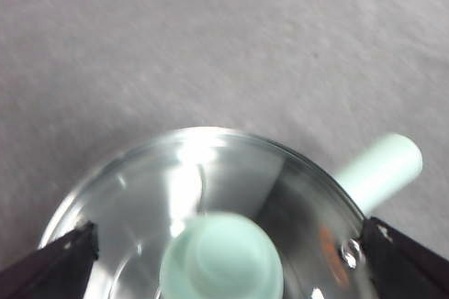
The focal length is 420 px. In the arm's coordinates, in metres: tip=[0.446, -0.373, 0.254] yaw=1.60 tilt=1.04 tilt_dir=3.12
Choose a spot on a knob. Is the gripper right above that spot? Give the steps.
Knob: at (221, 280)
Where the gripper would land: (227, 270)
Error right in the image ≈ -0.002 m
Error up in the image ≈ -0.003 m
Image right, in the arm's axes = (cos(yaw), sin(yaw)) = (cos(1.60), sin(1.60)) = (-0.029, 1.000)
Image up, in the arm's axes = (-sin(yaw), cos(yaw)) = (-1.000, -0.029)
Move = error right · image right + error up · image up = -0.002 · (-0.029, 1.000) + (-0.003) · (-1.000, -0.029) = (0.003, -0.002) m
Goal = tip + move = (0.446, -0.373) + (0.003, -0.002) = (0.449, -0.375) m
Distance to move = √(0.003² + (-0.002)²) = 0.004 m
Lined up (within 0.02 m)? 0.004 < 0.02, so yes
